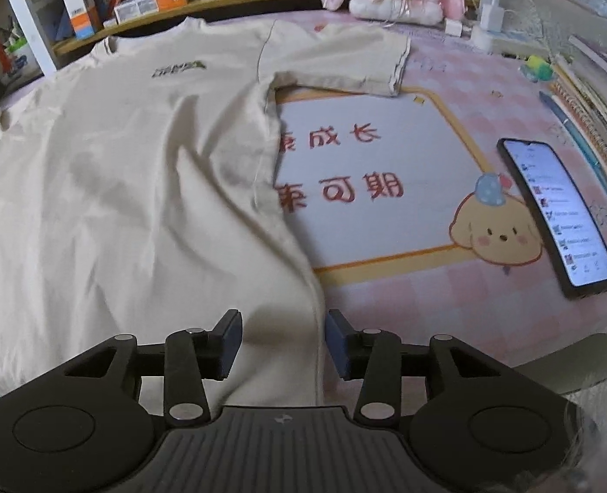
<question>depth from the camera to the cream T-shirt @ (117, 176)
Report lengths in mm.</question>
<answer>249 millimeters</answer>
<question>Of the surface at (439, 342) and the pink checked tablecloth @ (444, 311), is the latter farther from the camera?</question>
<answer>yes</answer>
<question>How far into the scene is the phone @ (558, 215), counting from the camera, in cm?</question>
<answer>20.2 centimeters</answer>
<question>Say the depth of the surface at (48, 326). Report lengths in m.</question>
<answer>0.175 meters</answer>
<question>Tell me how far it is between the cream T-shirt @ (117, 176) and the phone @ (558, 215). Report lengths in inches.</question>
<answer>14.8 inches</answer>
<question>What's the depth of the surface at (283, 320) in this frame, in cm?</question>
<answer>17.8 centimeters</answer>
